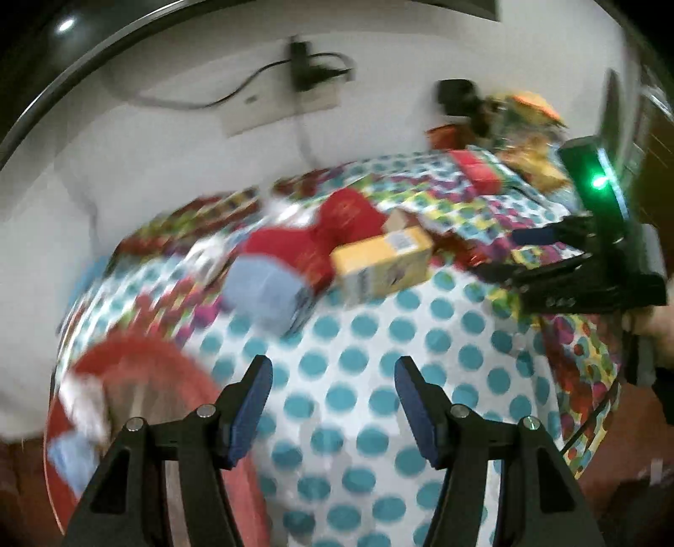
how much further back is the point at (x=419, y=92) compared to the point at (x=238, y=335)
Looks like 10.7cm.

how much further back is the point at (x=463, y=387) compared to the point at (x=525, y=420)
Looks like 12.1cm.

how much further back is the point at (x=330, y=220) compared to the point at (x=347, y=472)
Looks like 11.4cm.

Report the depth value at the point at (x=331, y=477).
It's roughly 15.3cm from the lens.

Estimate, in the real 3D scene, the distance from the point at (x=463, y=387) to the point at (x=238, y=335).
21.0cm

